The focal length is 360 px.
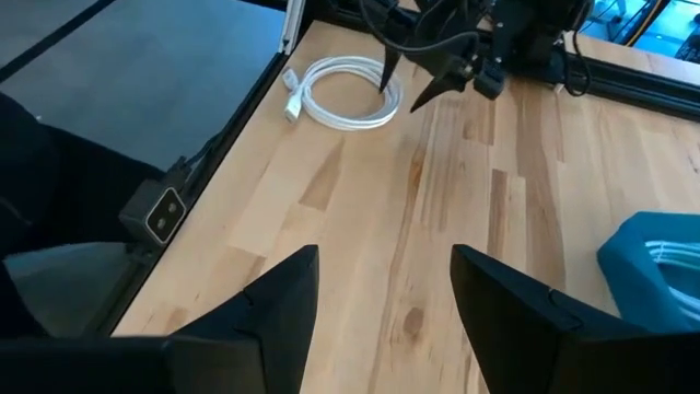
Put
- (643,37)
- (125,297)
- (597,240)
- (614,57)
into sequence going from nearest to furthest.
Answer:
(125,297) → (597,240) → (614,57) → (643,37)

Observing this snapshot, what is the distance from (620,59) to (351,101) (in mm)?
506

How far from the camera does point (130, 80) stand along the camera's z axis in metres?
1.570

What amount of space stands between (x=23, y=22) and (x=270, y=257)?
7.377 ft

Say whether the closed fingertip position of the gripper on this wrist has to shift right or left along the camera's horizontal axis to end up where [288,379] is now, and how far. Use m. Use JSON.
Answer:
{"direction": "left", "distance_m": 0.025}

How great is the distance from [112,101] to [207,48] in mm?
512

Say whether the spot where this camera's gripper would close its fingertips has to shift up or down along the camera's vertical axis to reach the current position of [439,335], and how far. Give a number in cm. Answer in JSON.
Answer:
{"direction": "down", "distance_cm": 10.9}

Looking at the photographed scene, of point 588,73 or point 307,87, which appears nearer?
point 307,87

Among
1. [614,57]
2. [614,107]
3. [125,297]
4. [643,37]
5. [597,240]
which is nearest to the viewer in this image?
[125,297]

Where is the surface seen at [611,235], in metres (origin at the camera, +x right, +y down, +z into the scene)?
(0.271, 0.041, 0.376)

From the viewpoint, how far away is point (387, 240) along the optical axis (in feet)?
1.235

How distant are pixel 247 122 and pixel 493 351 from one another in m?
0.424

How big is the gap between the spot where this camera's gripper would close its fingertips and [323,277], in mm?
247

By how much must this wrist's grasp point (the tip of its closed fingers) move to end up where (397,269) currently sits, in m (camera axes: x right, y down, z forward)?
(0.030, 0.054, 0.250)

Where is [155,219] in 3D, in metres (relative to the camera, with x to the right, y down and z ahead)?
(-0.179, 0.019, 0.313)

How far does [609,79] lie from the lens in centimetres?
57.3

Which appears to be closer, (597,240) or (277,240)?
(277,240)

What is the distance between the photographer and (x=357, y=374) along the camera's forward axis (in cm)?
30.2

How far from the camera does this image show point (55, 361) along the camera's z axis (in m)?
0.035

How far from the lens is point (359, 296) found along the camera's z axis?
0.340 meters

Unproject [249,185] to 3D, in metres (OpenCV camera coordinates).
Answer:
(-0.119, -0.013, 0.393)

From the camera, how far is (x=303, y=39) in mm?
553

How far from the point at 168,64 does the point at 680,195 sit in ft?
6.173

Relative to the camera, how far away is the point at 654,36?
2208 millimetres

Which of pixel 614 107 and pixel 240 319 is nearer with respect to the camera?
pixel 240 319

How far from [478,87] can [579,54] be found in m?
0.306

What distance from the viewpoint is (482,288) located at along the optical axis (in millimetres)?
84
